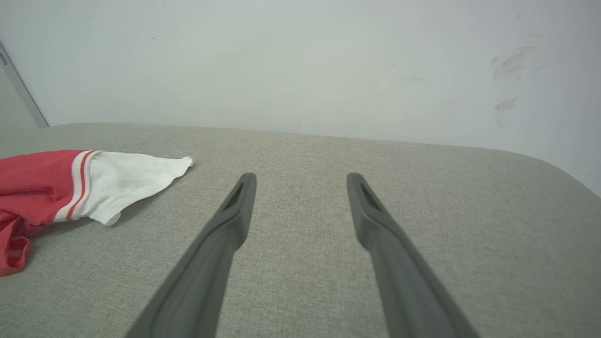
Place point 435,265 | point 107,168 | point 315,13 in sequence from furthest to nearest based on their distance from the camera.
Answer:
point 315,13 > point 107,168 > point 435,265

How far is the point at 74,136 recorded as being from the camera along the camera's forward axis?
437 mm

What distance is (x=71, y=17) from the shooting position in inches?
22.99

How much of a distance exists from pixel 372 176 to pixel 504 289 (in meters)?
0.165

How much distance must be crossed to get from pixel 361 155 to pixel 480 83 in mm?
379

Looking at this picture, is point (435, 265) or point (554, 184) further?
point (554, 184)

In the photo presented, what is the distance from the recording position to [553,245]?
0.206m

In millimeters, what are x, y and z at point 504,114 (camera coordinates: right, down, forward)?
(478, -120, 514)

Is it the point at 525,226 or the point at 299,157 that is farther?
the point at 299,157

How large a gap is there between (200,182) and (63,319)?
0.169 metres

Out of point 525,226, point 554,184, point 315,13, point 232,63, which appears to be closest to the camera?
point 525,226

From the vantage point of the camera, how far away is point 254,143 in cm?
38.7

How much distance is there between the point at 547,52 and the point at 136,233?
767 millimetres

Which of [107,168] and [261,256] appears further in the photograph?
[107,168]

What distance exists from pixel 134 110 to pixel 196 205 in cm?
64.8

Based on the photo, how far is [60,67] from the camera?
675 mm

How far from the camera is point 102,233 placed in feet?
0.724

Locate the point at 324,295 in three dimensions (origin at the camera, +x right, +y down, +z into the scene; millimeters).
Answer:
(19, 98, 172)

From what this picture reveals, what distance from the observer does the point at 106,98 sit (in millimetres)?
702

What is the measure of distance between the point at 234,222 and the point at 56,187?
0.955ft

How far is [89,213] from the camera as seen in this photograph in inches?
9.29

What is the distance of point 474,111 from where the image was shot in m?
0.523

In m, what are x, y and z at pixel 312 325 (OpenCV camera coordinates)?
(0.009, 0.111, 0.155)
